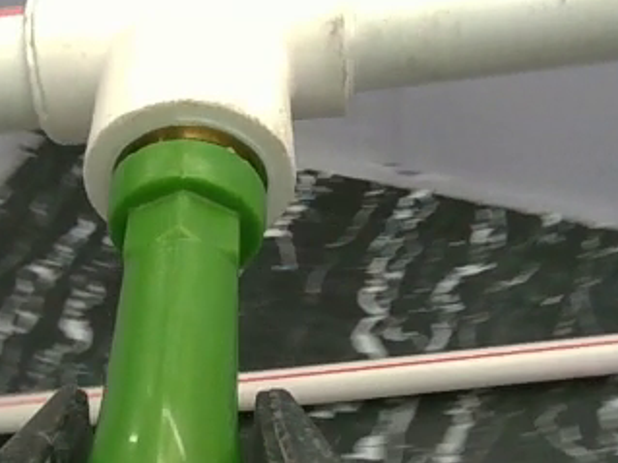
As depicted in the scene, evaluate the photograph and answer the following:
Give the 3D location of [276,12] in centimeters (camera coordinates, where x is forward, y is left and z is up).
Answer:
(16.1, 0.7, 4.0)

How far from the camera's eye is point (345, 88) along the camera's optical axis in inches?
6.56

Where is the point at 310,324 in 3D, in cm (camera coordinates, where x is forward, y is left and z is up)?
(61.4, 0.0, -6.8)

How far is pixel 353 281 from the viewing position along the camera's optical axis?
64.5 cm

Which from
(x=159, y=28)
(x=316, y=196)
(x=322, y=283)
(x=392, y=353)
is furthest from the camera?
(x=316, y=196)

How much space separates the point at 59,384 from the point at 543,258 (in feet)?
1.213

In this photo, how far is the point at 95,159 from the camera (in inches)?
5.88

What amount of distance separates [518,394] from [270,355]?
0.554 feet

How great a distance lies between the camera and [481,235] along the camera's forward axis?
672 mm

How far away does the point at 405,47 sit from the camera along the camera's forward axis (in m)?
0.165

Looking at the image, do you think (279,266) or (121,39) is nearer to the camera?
(121,39)

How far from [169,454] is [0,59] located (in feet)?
0.305

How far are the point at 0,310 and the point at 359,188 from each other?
0.312 m

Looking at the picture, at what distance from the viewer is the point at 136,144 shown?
0.480 ft

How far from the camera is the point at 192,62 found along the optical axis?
14.9 cm

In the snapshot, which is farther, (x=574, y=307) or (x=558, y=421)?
(x=574, y=307)

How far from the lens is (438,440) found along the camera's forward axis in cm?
53.5

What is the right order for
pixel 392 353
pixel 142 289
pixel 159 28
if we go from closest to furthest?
pixel 142 289
pixel 159 28
pixel 392 353

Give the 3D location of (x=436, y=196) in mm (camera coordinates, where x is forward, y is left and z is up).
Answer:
(709, -102, 27)

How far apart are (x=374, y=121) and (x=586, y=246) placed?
0.192 m

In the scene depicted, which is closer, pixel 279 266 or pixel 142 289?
pixel 142 289

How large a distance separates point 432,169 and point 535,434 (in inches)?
10.18

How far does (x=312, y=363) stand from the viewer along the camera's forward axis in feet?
1.926
